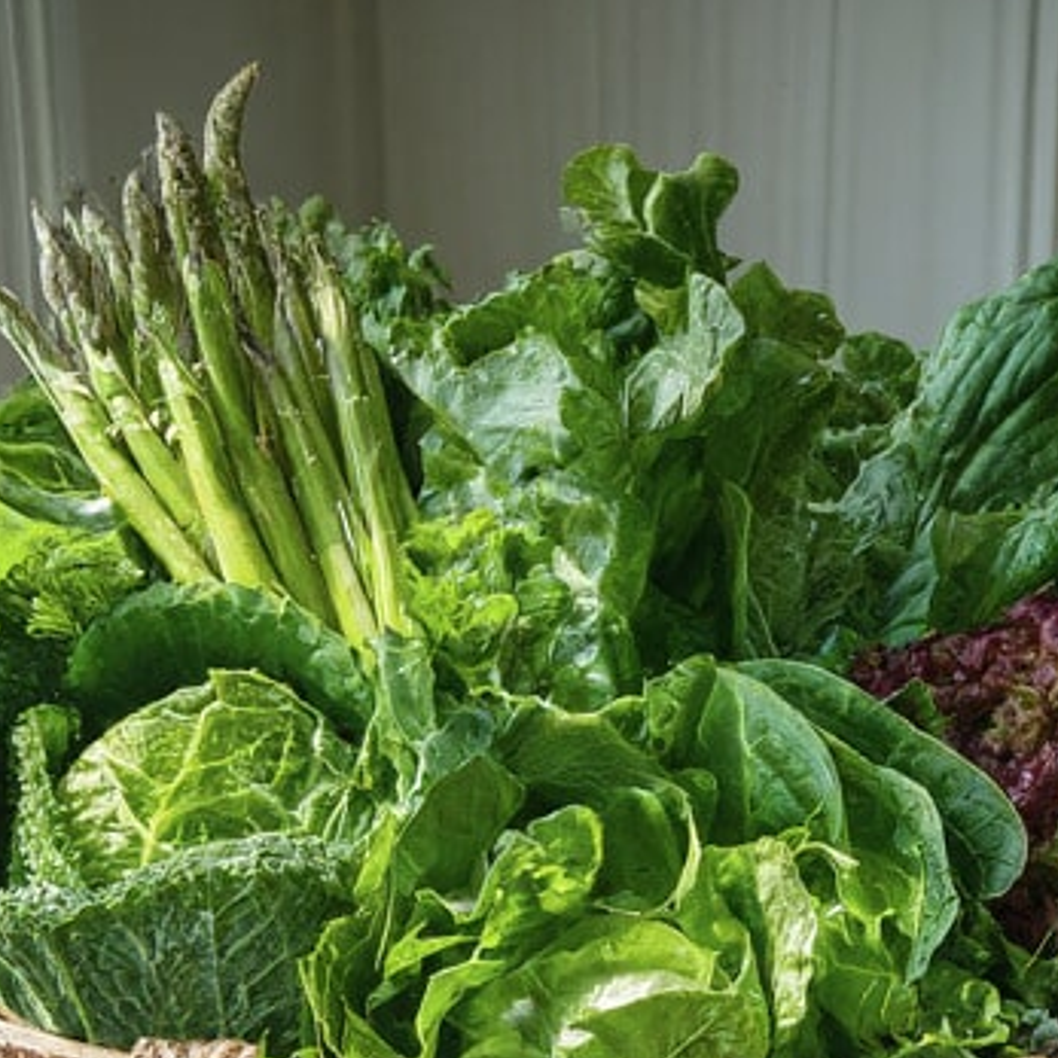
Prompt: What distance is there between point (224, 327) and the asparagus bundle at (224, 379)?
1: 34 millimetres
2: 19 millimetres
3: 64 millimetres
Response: 2

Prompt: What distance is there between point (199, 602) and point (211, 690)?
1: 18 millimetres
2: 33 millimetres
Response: 2

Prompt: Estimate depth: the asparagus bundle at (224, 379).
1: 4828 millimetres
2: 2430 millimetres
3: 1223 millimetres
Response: 3

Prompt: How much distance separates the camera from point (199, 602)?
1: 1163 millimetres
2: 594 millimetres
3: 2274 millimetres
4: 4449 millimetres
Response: 1

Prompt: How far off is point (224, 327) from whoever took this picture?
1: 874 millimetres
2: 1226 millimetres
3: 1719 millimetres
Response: 2

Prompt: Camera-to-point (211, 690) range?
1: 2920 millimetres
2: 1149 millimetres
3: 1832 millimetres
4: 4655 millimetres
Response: 2

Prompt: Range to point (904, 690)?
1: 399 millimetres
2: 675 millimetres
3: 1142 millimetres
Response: 3

